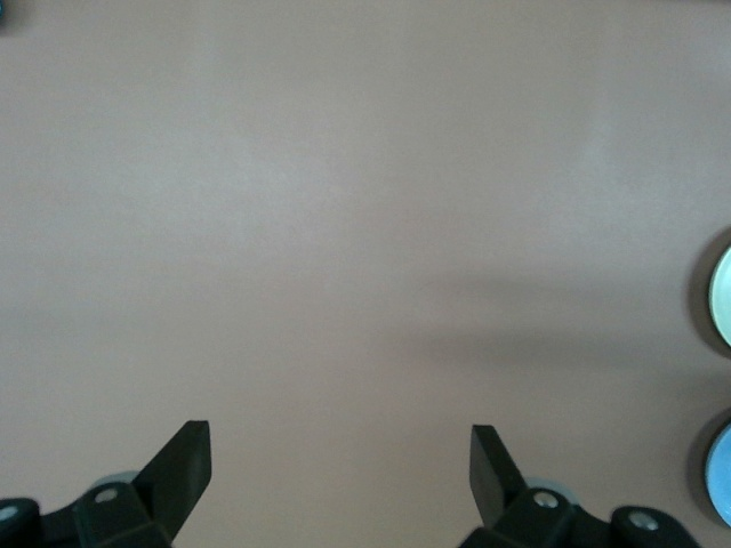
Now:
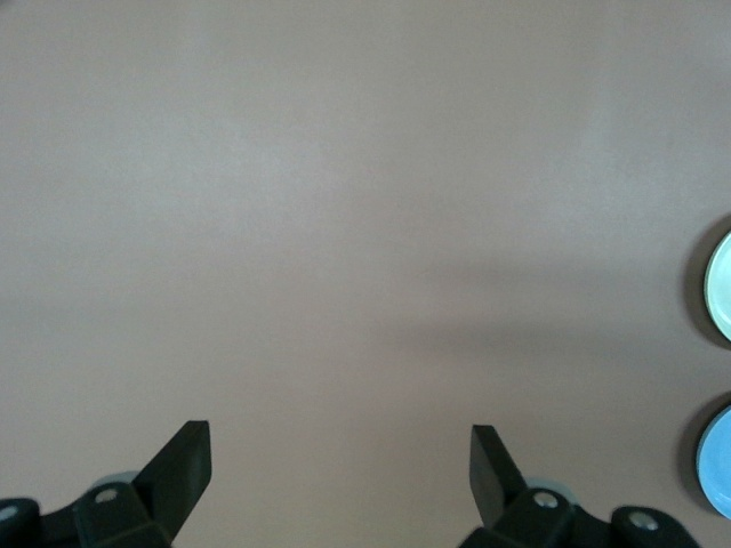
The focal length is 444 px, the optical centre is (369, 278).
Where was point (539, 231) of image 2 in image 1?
[543, 242]
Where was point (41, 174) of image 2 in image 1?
[55, 189]
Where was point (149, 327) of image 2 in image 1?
[157, 338]
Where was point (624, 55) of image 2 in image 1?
[624, 69]
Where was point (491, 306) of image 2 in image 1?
[496, 317]
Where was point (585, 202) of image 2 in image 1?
[588, 214]
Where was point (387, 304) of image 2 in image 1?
[392, 315]
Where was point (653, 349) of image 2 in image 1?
[659, 360]
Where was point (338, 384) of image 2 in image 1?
[344, 395]
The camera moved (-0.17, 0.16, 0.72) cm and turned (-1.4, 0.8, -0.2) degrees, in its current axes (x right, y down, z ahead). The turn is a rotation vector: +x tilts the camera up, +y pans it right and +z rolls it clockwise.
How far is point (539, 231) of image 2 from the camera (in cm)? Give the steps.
Same point in image 1: (543, 242)
Lens distortion: small
Corrected for the turn = (543, 242) rotated by (1.4, -0.8, 0.2) degrees = (536, 232)
Parallax in x = 536 − 539 = -3 px, too small to triangulate
Depth ≈ 57.9 cm
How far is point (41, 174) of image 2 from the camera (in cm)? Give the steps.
Same point in image 1: (55, 189)
Lens distortion: small
Corrected for the turn = (55, 189) rotated by (1.4, -0.8, 0.2) degrees = (44, 176)
Parallax in x = 44 − 41 = 3 px, too small to triangulate
Depth ≈ 57.1 cm
